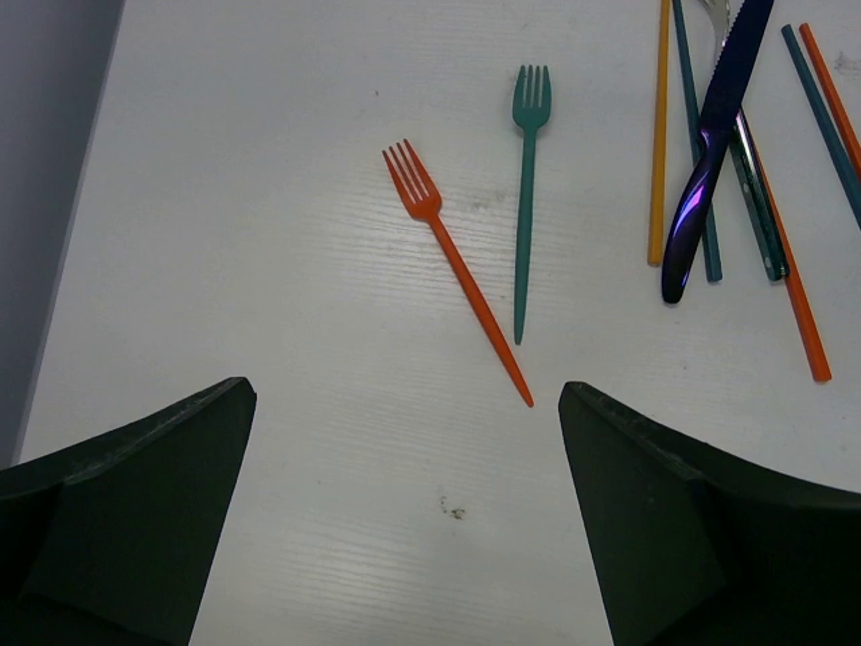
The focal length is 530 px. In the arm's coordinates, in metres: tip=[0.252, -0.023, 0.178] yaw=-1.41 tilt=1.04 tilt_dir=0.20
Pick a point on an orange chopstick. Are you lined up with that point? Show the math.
Orange chopstick: at (832, 97)
Where the gripper would land if lowered straight down: (437, 404)
Offset right in the image ≈ 0.236 m
Offset up in the image ≈ 0.180 m
Image right, in the arm's axes = (cos(yaw), sin(yaw)) = (cos(-1.41), sin(-1.41)) = (0.160, -0.987)
Image up, in the arm's axes = (-sin(yaw), cos(yaw)) = (0.987, 0.160)
Move = offset right × image right + offset up × image up = 0.236 × (0.160, -0.987) + 0.180 × (0.987, 0.160) = (0.215, -0.204) m
Goal = tip + move = (0.252, -0.023) + (0.215, -0.204) = (0.467, -0.227) m
Length of the move = √(0.215² + (-0.204)²) = 0.296 m
Lined up (within 0.02 m)? 0.296 ≥ 0.02, so no
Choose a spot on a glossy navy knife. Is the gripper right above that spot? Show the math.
Glossy navy knife: at (728, 86)
Where the gripper would land if lowered straight down: (437, 404)
Offset right in the image ≈ 0.170 m
Offset up in the image ≈ 0.181 m
Image right, in the arm's axes = (cos(yaw), sin(yaw)) = (cos(-1.41), sin(-1.41)) = (0.160, -0.987)
Image up, in the arm's axes = (-sin(yaw), cos(yaw)) = (0.987, 0.160)
Move = offset right × image right + offset up × image up = 0.170 × (0.160, -0.987) + 0.181 × (0.987, 0.160) = (0.206, -0.139) m
Goal = tip + move = (0.252, -0.023) + (0.206, -0.139) = (0.458, -0.162) m
Length of the move = √(0.206² + (-0.139)²) = 0.249 m
Lined up (within 0.02 m)? 0.249 ≥ 0.02, so no
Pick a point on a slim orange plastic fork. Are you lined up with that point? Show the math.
Slim orange plastic fork: at (420, 195)
Where the gripper would land if lowered straight down: (437, 404)
Offset right in the image ≈ -0.010 m
Offset up in the image ≈ 0.127 m
Image right, in the arm's axes = (cos(yaw), sin(yaw)) = (cos(-1.41), sin(-1.41)) = (0.160, -0.987)
Image up, in the arm's axes = (-sin(yaw), cos(yaw)) = (0.987, 0.160)
Move = offset right × image right + offset up × image up = -0.010 × (0.160, -0.987) + 0.127 × (0.987, 0.160) = (0.124, 0.030) m
Goal = tip + move = (0.252, -0.023) + (0.124, 0.030) = (0.376, 0.007) m
Length of the move = √(0.124² + 0.030²) = 0.128 m
Lined up (within 0.02 m)? 0.128 ≥ 0.02, so no
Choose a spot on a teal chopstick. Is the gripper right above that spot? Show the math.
Teal chopstick: at (836, 151)
Where the gripper would land if lowered straight down: (437, 404)
Offset right in the image ≈ 0.234 m
Offset up in the image ≈ 0.145 m
Image right, in the arm's axes = (cos(yaw), sin(yaw)) = (cos(-1.41), sin(-1.41)) = (0.160, -0.987)
Image up, in the arm's axes = (-sin(yaw), cos(yaw)) = (0.987, 0.160)
Move = offset right × image right + offset up × image up = 0.234 × (0.160, -0.987) + 0.145 × (0.987, 0.160) = (0.181, -0.208) m
Goal = tip + move = (0.252, -0.023) + (0.181, -0.208) = (0.433, -0.231) m
Length of the move = √(0.181² + (-0.208)²) = 0.276 m
Lined up (within 0.02 m)? 0.276 ≥ 0.02, so no
